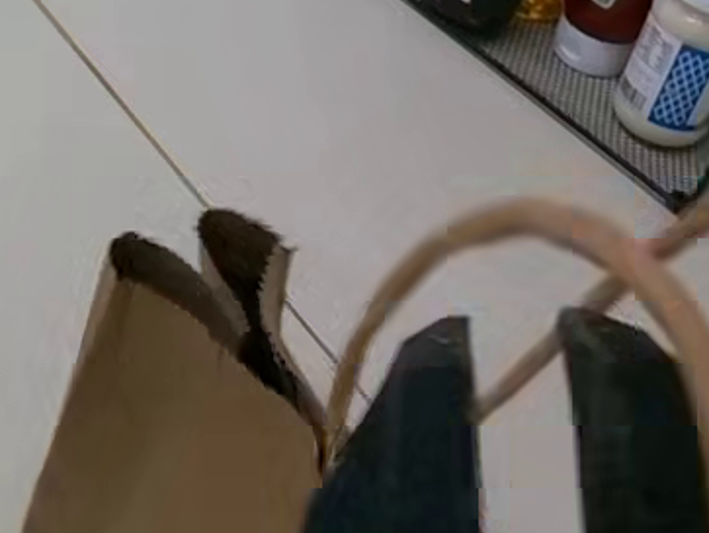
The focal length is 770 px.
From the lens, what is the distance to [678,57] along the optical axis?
1.342 ft

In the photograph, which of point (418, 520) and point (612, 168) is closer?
point (418, 520)

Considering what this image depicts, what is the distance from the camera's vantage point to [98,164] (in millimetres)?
384

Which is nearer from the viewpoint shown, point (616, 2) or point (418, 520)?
point (418, 520)

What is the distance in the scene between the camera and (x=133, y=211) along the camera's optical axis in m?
0.366

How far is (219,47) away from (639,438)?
17.01 inches

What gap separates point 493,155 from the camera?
17.00 inches

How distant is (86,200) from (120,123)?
0.186 feet

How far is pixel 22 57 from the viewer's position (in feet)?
1.410

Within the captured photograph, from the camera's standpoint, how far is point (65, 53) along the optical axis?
0.437 metres

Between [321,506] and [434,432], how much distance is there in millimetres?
12

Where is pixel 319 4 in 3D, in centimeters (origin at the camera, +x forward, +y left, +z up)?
(50.6, 2.2, 17.0)

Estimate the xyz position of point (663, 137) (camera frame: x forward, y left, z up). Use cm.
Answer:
(44.1, -18.3, 7.7)

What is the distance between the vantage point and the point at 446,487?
0.064 metres

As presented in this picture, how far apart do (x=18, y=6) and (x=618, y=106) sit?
354mm

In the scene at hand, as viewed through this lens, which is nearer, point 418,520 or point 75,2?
point 418,520

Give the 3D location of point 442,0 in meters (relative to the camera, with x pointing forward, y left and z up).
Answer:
(0.495, -0.057, 0.172)

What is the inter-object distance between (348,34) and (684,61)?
205mm

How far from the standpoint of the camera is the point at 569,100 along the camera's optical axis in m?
0.474

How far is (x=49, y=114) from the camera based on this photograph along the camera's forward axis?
1.322 ft

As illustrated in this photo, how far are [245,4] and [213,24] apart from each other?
0.031 m
